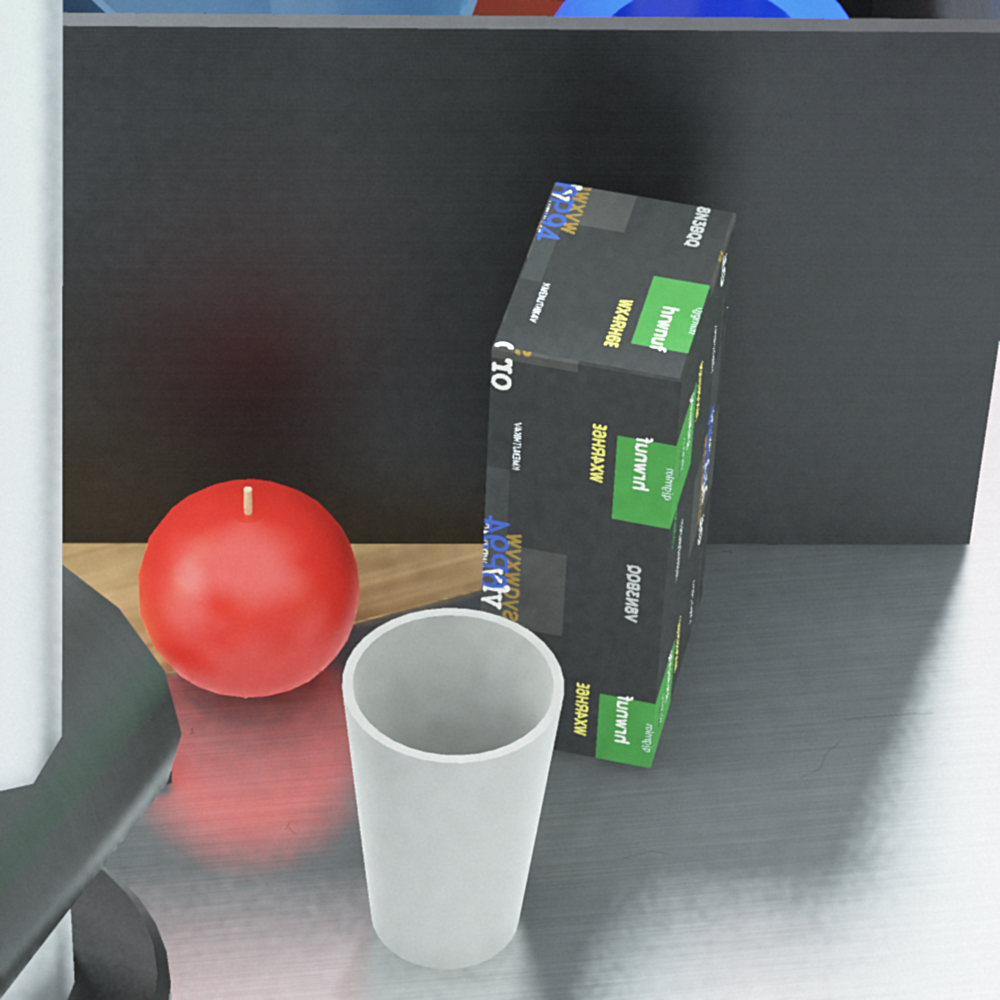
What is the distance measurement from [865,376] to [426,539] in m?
0.166

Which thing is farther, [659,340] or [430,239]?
[430,239]

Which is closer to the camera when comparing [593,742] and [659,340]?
[659,340]

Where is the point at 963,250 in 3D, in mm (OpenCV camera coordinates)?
(154, -83, 1372)

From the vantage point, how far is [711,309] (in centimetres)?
130.4

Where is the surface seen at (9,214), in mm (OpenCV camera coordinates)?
(-120, -70, 1013)

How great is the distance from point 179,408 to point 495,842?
226 mm

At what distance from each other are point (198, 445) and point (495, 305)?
0.118m

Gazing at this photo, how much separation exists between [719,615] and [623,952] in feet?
0.531

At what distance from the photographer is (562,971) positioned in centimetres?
130.4

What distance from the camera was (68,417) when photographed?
1.407 metres

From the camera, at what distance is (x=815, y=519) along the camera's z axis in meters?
1.450

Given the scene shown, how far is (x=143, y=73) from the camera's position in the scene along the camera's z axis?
131.3cm

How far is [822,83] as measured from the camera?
1325mm

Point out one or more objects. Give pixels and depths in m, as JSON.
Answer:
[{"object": "box", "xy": [608, 453], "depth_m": 1.286}]

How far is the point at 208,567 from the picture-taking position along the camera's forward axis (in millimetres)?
1347

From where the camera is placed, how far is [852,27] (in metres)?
1.313

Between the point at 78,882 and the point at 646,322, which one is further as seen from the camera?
the point at 646,322
